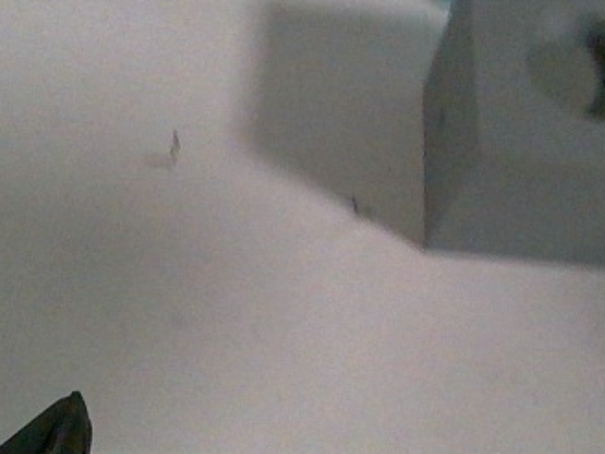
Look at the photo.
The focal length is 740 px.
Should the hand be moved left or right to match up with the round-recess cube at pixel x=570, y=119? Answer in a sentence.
Aligning the TCP with the round-recess cube at pixel x=570, y=119 requires a shift to the right.
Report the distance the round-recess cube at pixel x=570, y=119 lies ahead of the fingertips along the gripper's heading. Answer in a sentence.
Looking down the gripper's axis, the fingertips are behind the round-recess cube at pixel x=570, y=119 by 17.1 centimetres.
